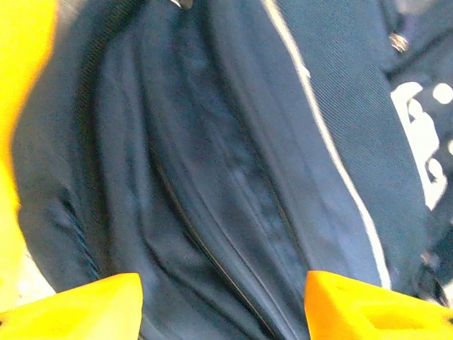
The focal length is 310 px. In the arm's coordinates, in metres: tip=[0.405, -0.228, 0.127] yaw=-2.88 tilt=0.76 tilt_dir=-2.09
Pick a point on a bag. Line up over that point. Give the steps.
Bag: pixel (211, 146)
Going straight down, the gripper lands at: (156, 259)
Error right in the picture ≈ 0.022 m
Error up in the picture ≈ 0.050 m
Picture right, in the arm's axes = (cos(yaw), sin(yaw)) = (cos(-2.88), sin(-2.88)) = (-0.966, -0.259)
Picture up, in the arm's axes = (-sin(yaw), cos(yaw)) = (0.259, -0.966)
Move = error right · picture right + error up · picture up = 0.022 · (-0.966, -0.259) + 0.050 · (0.259, -0.966) = (-0.008, -0.054) m
Target = tip + move = (0.405, -0.228) + (-0.008, -0.054) = (0.397, -0.282) m
Length of the move = √((-0.008)² + (-0.054)²) = 0.055 m
Lined up already (within 0.02 m)? 0.055 ≥ 0.02, so no
